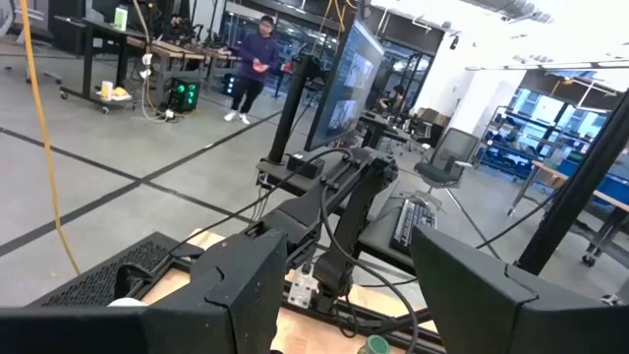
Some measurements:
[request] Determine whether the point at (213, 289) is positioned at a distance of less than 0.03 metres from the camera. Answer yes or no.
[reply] no
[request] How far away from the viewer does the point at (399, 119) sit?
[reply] 5.01 metres
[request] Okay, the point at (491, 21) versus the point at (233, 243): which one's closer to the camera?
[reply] the point at (233, 243)
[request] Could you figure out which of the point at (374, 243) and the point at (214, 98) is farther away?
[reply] the point at (214, 98)
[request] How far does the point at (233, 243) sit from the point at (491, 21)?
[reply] 5.40 metres
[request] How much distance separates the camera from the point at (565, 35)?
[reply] 3.76 metres
